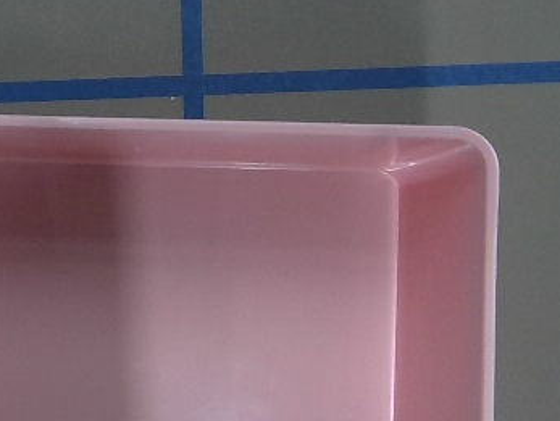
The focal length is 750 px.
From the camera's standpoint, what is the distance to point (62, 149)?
0.31 metres

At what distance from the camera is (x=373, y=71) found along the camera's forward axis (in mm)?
368

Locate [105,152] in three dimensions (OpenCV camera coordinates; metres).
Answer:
(-0.077, -0.026, 0.322)

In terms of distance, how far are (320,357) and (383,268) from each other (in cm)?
5.2

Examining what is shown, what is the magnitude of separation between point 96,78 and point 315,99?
10.8 centimetres

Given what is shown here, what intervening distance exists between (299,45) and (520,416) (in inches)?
8.18

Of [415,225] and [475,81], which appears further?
[475,81]

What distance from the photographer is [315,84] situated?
0.37 metres

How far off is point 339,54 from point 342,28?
0.042ft

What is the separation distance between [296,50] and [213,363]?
0.516 feet

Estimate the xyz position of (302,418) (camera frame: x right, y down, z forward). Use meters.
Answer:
(0.010, 0.100, 0.365)

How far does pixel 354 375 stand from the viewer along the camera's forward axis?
0.37m

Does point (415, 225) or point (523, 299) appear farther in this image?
point (523, 299)

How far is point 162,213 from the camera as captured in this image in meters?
0.36

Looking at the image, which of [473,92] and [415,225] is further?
[473,92]

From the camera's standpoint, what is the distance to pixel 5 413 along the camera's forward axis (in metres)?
0.35

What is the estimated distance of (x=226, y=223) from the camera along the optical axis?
0.36m

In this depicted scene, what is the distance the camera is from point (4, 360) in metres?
0.35

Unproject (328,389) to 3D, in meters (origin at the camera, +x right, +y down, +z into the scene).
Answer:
(0.023, 0.086, 0.366)

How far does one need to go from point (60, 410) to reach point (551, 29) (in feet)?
0.98

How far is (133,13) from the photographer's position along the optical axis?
359mm
